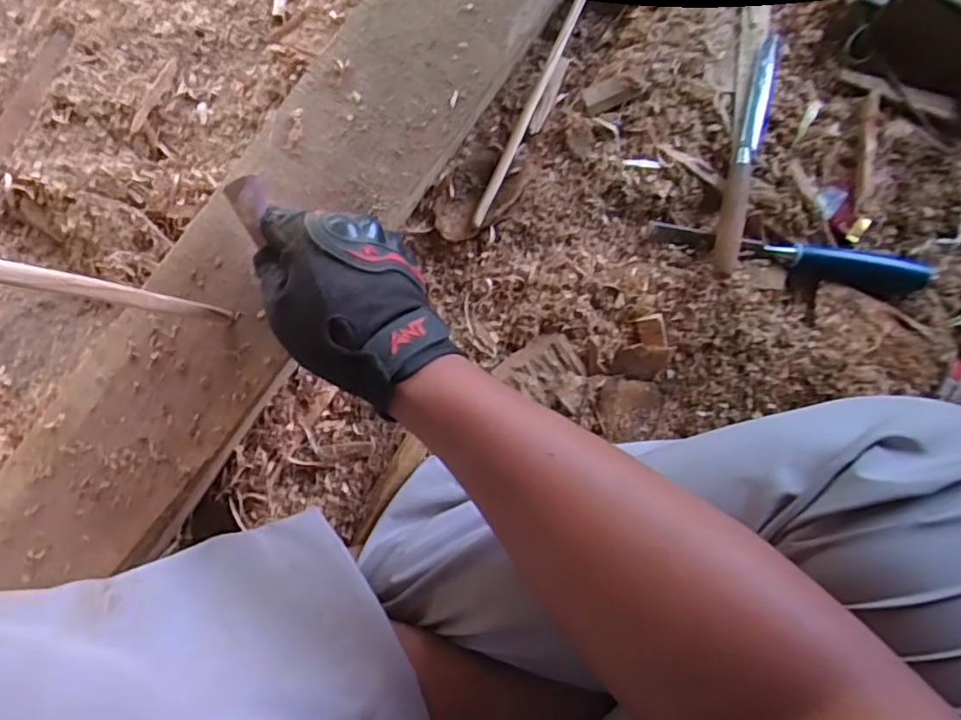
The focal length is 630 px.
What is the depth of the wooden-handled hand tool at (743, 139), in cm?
52.8
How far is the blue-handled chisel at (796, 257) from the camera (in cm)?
52.3
